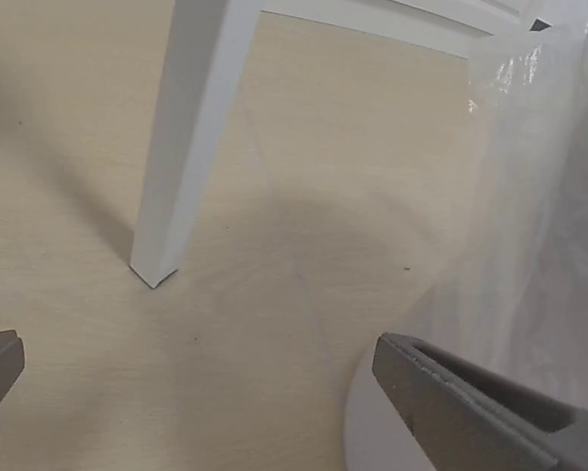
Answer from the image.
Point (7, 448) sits one hundred sixty-one millimetres from the camera.
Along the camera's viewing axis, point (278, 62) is five hundred twenty-two millimetres out.
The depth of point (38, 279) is two hundred nineteen millimetres.
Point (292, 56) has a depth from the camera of five hundred fifty-two millimetres.
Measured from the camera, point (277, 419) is two hundred thirty-eight millimetres away.
